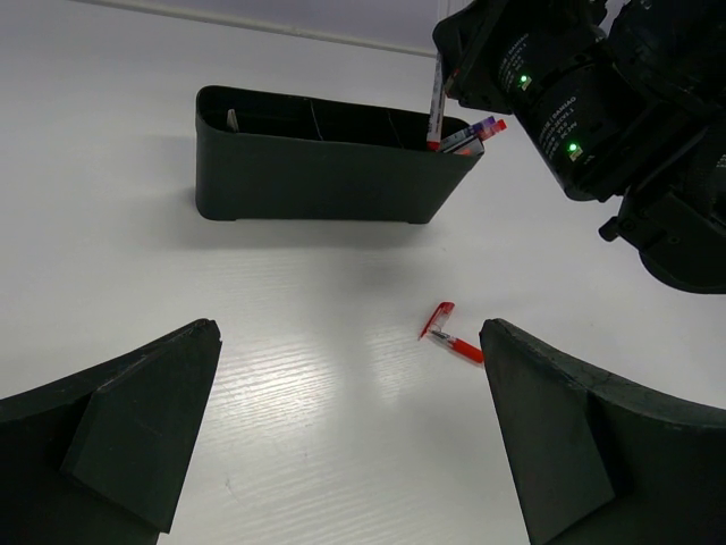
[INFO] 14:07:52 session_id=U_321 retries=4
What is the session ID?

U_321

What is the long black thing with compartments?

It is an open organizer box.

Find the distance between the point at x=555, y=102 and the stowed pen located at x=479, y=132. Measure in centimeters. Just the number.

16.8

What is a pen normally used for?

Writing

Measure the straight-line distance from the tray located at x=318, y=175 to the point at x=427, y=467. Measure in centimeters. Just the number.

23.6

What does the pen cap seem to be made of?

Plastic

